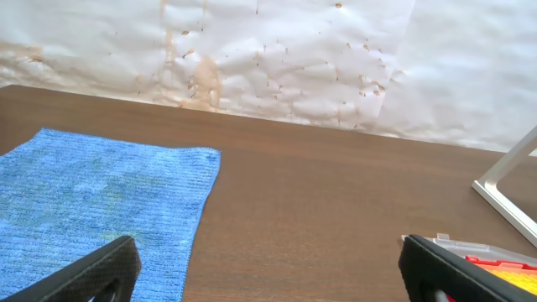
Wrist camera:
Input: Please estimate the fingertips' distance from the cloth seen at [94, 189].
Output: around 33.6 cm
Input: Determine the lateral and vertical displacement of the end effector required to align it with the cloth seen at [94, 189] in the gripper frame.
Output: 23.3 cm left, then 12.5 cm down
